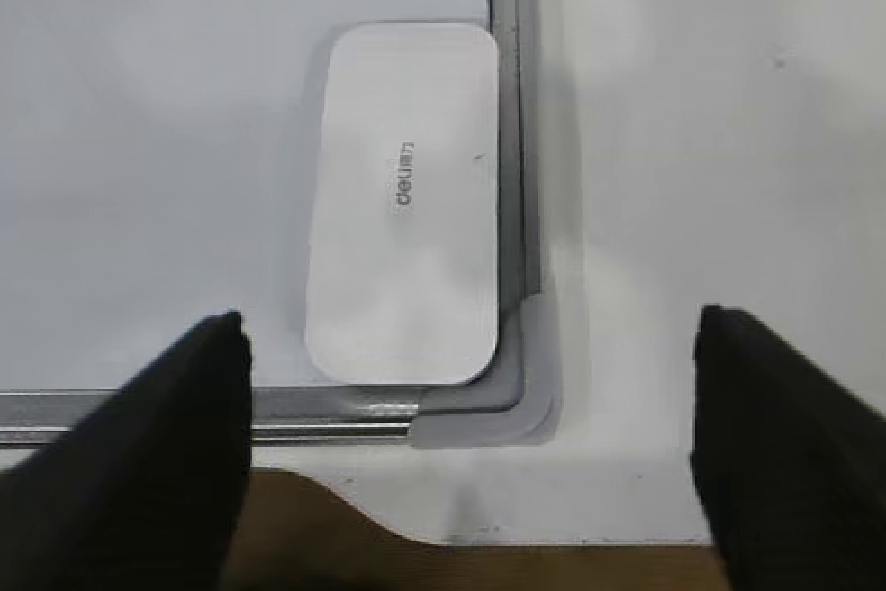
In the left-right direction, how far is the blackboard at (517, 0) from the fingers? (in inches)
Approximately 1.0 inches to the right.

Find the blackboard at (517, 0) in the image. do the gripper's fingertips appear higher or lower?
The gripper's fingertips are lower in the image.

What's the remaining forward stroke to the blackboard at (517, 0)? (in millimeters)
255 millimeters along the approach axis.

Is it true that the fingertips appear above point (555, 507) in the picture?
Yes.

